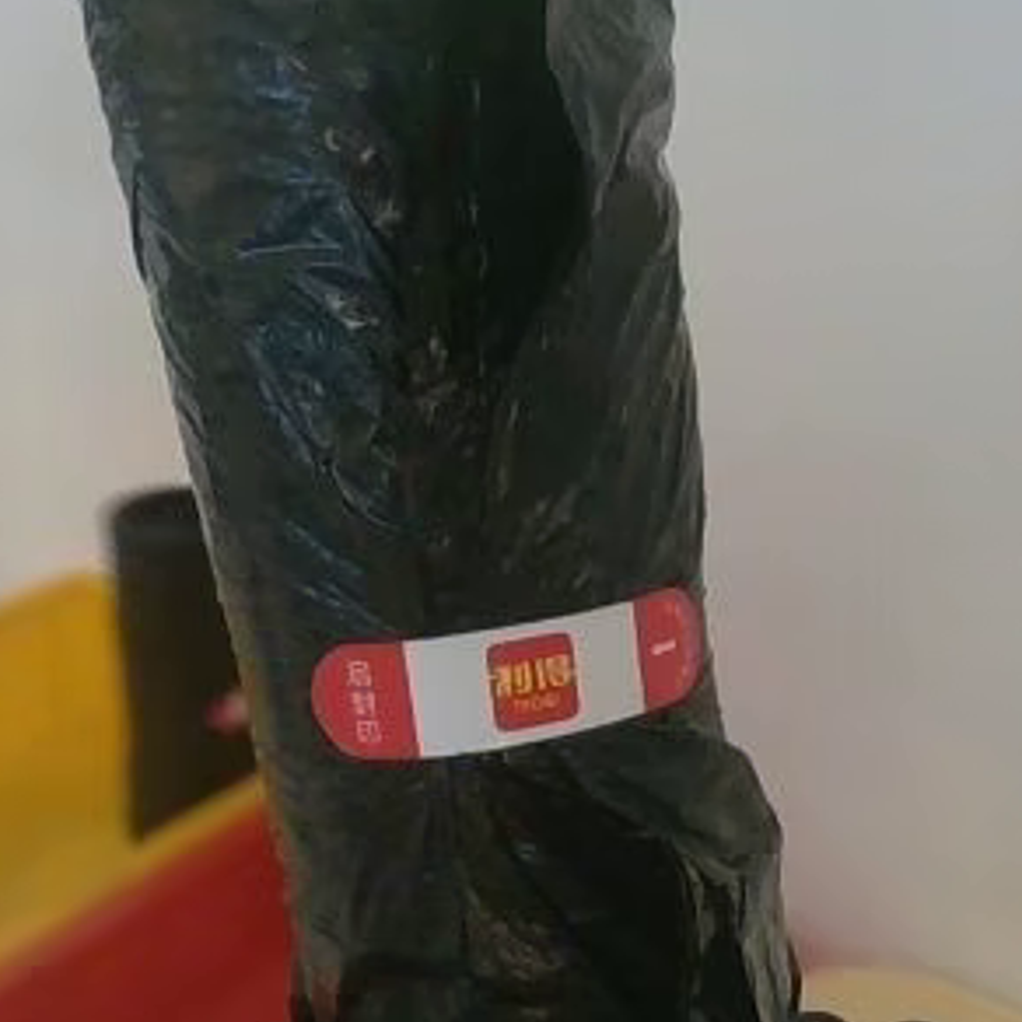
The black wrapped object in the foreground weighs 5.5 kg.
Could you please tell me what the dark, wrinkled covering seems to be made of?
It seems to be made of thin, shiny plastic film.
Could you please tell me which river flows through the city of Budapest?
The Danube flows through Budapest.
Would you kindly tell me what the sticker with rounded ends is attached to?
The black wrapped object
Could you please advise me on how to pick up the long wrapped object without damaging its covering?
Grip it gently but firmly around its middle, and avoid pulling on the loose folds so the wrapping doesn't tear.
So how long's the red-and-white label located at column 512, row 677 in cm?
3.5
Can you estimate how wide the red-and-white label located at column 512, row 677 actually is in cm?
1.0
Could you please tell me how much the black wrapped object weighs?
5.5 kg
